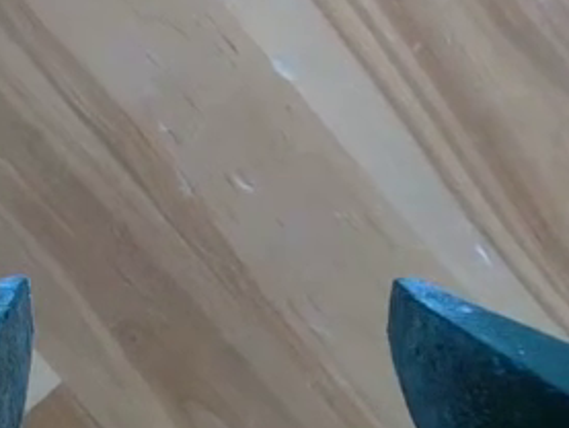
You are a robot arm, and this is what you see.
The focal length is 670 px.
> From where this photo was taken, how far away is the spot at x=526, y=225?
About 17.6 centimetres
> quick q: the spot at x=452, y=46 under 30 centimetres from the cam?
Yes
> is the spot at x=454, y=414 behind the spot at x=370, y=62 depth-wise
No
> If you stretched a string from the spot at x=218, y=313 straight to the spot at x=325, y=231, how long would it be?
About 3.2 centimetres
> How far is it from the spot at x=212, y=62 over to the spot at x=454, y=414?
About 9.8 centimetres
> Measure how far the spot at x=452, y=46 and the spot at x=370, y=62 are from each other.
About 2.1 centimetres
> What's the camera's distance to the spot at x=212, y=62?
About 15.8 centimetres
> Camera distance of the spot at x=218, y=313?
About 16.1 centimetres
